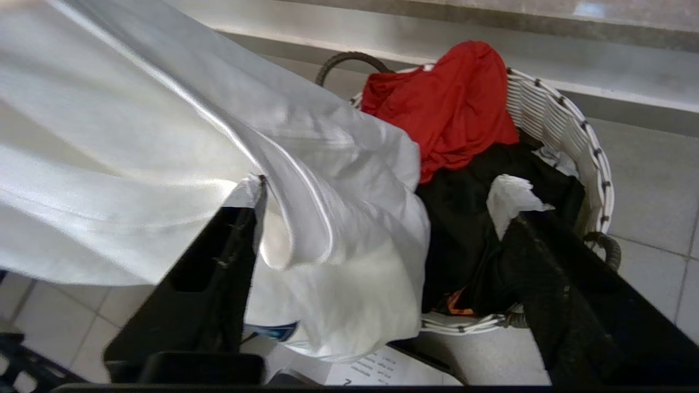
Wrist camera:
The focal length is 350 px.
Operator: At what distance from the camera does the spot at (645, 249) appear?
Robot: Approximately 64.3 centimeters.
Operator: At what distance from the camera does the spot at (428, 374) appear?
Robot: Approximately 48.9 centimeters.
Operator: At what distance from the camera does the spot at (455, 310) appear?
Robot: Approximately 45.5 centimeters.
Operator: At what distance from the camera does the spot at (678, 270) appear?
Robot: Approximately 61.8 centimeters.
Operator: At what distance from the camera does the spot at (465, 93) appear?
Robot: Approximately 43.7 centimeters.
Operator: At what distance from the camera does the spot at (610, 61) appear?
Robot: Approximately 59.9 centimeters.
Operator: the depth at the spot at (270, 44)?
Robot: Approximately 95.8 centimeters.
